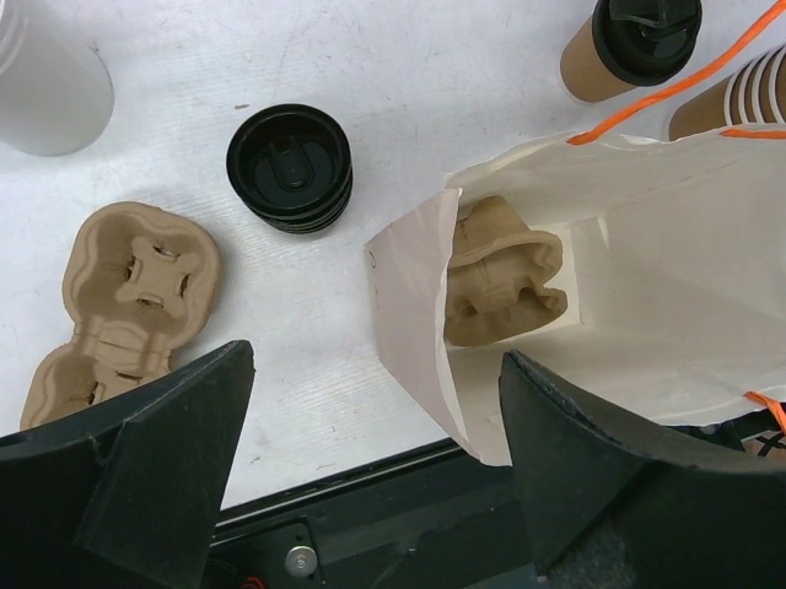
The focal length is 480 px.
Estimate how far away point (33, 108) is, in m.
0.32
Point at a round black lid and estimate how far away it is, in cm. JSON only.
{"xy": [287, 156], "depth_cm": 36.8}
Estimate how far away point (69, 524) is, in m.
0.07
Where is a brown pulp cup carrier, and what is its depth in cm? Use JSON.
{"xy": [140, 281], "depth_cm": 39.9}
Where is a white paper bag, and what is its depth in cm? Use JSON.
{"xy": [669, 227], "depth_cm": 34.5}
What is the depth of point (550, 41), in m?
0.47
